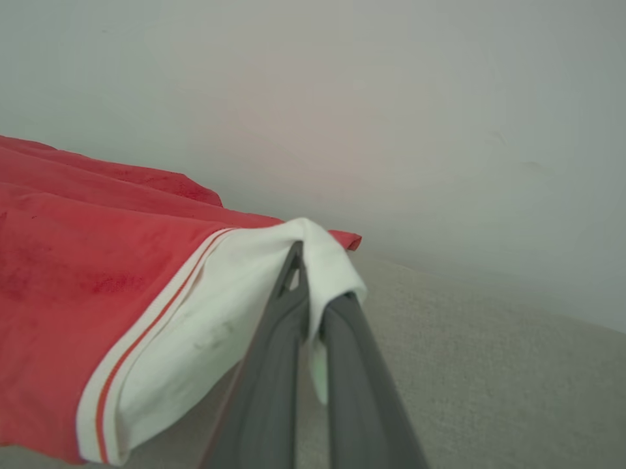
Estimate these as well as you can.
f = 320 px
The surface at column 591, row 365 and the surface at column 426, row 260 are 11 inches apart.
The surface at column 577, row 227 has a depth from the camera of 16 inches.
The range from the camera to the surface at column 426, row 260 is 21 inches.
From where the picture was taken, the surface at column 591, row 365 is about 11 inches away.
